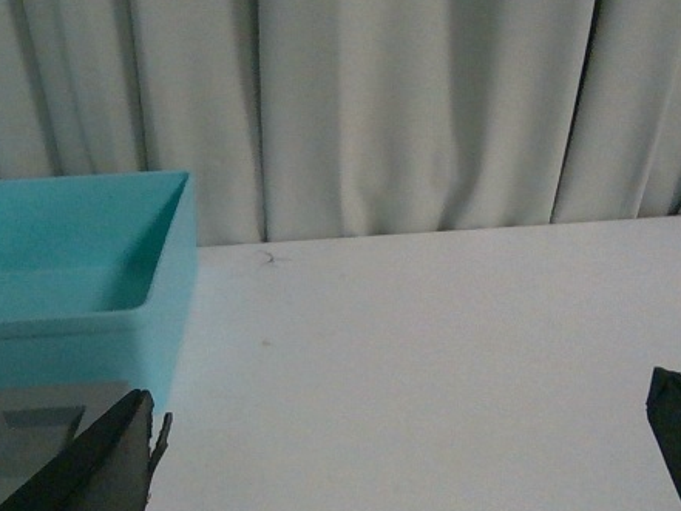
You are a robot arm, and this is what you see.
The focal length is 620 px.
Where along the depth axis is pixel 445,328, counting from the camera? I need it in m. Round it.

0.55 m

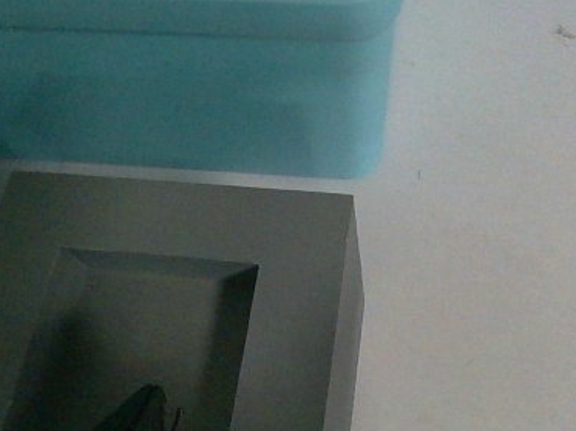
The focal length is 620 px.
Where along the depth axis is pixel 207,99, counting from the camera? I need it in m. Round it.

0.20 m

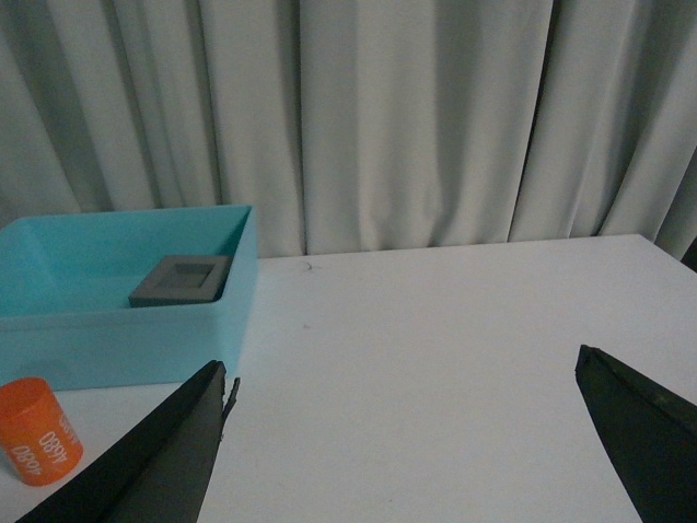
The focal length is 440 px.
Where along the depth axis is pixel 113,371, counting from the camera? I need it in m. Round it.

0.44 m

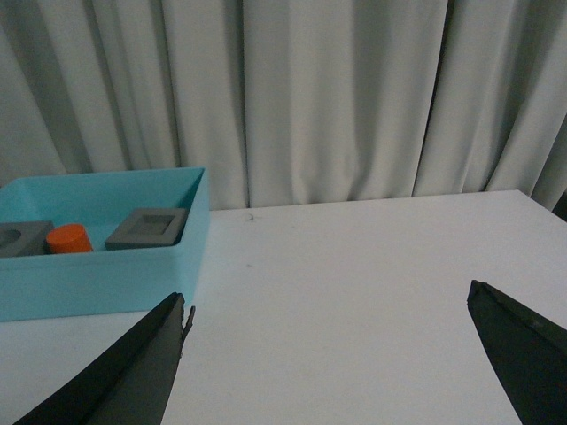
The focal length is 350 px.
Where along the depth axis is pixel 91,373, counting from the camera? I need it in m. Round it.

0.07 m

